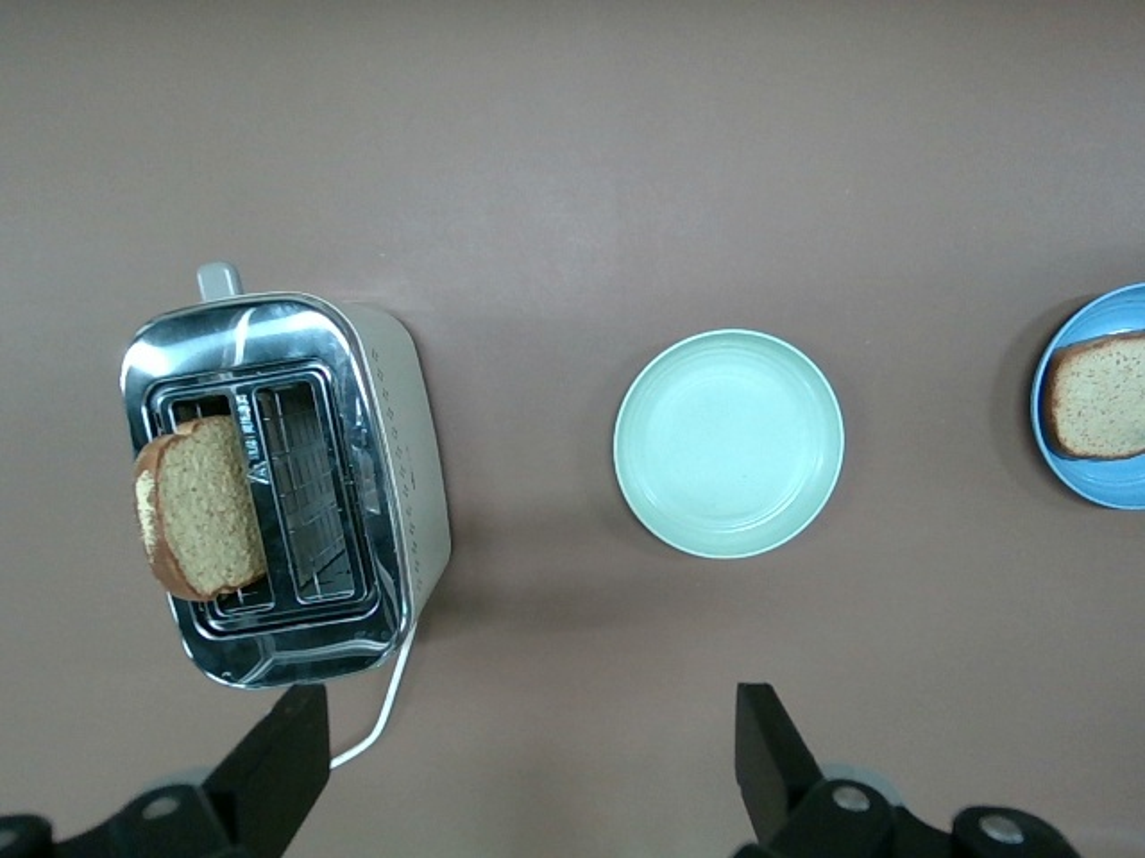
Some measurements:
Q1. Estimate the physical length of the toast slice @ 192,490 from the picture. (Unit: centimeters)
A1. 10.3

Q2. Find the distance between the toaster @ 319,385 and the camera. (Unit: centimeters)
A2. 42.1

